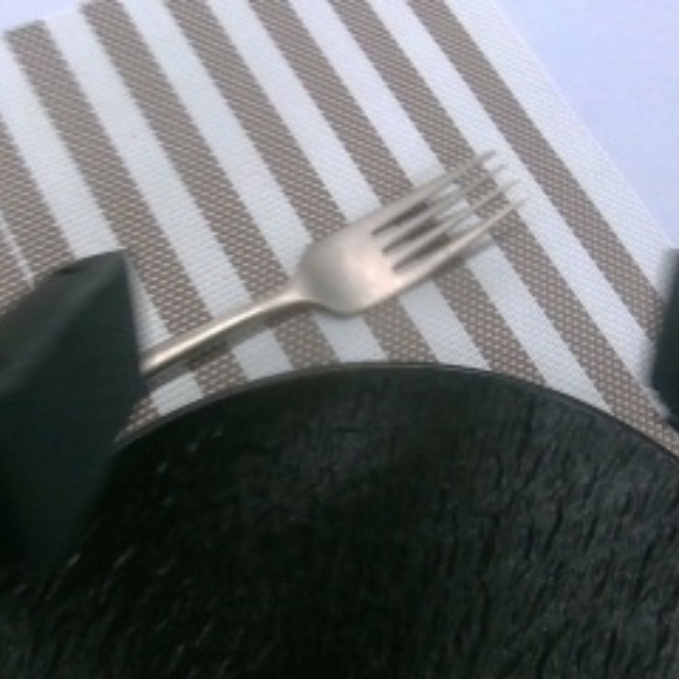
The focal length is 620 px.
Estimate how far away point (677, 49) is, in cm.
20.4
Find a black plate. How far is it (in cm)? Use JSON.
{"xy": [386, 519], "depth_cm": 13.2}
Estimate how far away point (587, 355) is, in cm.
16.9
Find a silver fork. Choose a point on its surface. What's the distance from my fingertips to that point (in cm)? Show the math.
Where the fingertips would meet: at (386, 313), depth: about 10.8 cm
Silver fork: at (397, 244), depth: about 17.0 cm
Ahead = object depth - fingertip depth = 17.0 - 10.8 = 6.2 cm
Right of the fingertips: about 0.6 cm
Down from the fingertips: about -2.2 cm
Distance = sqrt(ahead^2 + right^2 + down^2) = sqrt(6.2^2 + 0.6^2 + (-2.2)^2) = 6.6 cm
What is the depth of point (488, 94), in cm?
18.9
